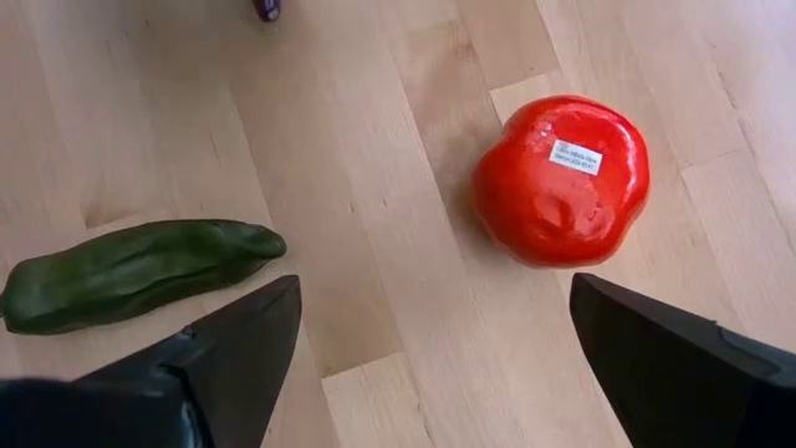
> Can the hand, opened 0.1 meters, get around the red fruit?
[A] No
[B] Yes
B
